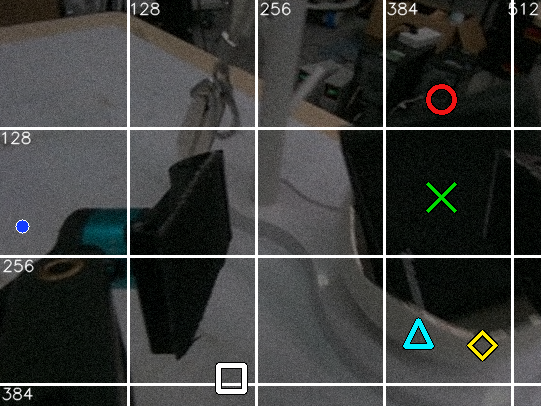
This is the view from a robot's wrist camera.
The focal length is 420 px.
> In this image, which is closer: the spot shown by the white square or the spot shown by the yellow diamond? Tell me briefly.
Looks like the spot shown by the yellow diamond.
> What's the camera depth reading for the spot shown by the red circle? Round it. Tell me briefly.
156 cm from the camera.
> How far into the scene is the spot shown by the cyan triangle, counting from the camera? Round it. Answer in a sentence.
The camera is 20 cm from the spot shown by the cyan triangle.
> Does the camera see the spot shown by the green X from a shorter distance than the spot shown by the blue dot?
Yes.
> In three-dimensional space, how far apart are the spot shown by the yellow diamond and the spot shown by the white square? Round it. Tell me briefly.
Roughly 13 cm.
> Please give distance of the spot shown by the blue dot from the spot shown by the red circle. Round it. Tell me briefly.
approx 157 cm
